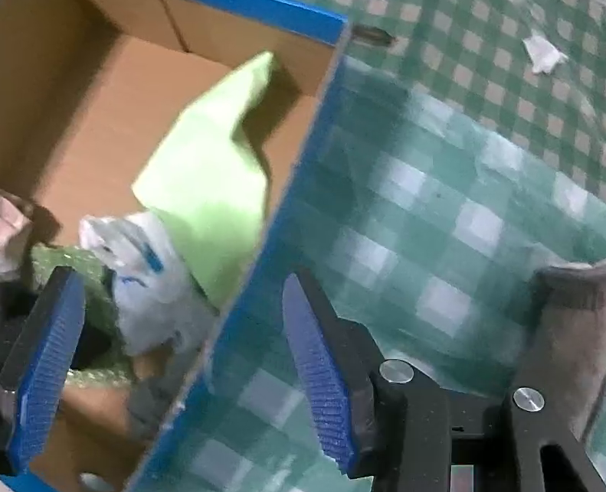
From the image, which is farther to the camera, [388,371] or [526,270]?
[526,270]

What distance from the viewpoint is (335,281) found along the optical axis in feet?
1.038

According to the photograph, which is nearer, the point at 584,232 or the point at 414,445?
the point at 414,445

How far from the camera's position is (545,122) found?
67.8 centimetres

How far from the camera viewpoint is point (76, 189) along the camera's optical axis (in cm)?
32.2

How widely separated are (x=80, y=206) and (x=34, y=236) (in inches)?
1.79

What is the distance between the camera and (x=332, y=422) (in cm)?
8.9

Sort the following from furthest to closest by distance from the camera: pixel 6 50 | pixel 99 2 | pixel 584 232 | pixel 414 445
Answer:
pixel 584 232
pixel 99 2
pixel 6 50
pixel 414 445

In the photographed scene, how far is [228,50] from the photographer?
1.001 feet

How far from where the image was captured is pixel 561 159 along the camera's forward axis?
2.189ft

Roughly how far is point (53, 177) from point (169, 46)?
0.456 feet

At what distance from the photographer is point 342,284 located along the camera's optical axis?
0.316 m

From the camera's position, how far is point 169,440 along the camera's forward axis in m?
0.241

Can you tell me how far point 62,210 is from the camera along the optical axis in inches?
12.62

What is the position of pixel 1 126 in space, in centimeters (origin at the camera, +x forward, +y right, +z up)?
(28.8, -22.0, 8.4)

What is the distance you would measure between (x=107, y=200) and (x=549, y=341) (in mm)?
317

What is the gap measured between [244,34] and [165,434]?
23.4 centimetres

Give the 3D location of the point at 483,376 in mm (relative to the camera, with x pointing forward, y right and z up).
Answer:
(309, 130, -94)

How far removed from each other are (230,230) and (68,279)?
20.8 centimetres

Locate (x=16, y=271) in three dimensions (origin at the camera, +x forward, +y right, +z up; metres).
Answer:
(0.296, -0.203, -0.025)

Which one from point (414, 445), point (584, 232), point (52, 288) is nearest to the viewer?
point (414, 445)

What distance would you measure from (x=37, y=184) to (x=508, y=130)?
64.5cm
